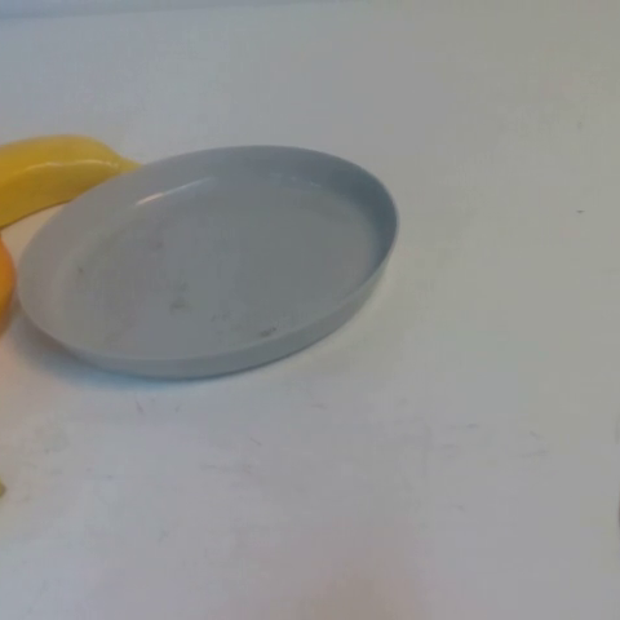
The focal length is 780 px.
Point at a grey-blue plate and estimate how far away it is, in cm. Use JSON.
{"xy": [213, 258], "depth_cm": 42.3}
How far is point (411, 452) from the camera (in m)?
0.312
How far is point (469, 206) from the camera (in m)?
0.457
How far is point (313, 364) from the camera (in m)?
0.356
